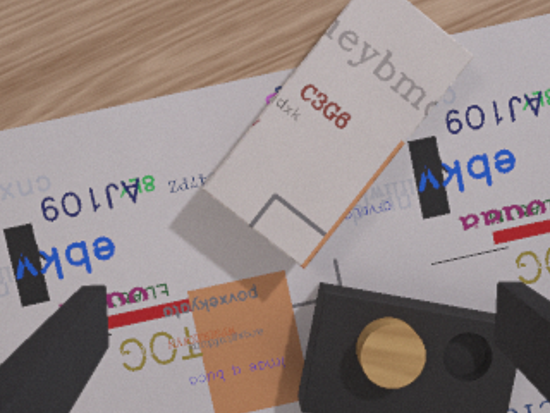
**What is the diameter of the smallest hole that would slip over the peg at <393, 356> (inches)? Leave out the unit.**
1

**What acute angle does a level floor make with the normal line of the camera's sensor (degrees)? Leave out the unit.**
82

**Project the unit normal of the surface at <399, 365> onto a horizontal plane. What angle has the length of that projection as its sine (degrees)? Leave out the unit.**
0

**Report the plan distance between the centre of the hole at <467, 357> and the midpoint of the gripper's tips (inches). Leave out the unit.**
3

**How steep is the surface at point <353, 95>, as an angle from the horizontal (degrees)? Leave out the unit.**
0

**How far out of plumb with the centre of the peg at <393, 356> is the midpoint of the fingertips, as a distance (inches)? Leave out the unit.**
2

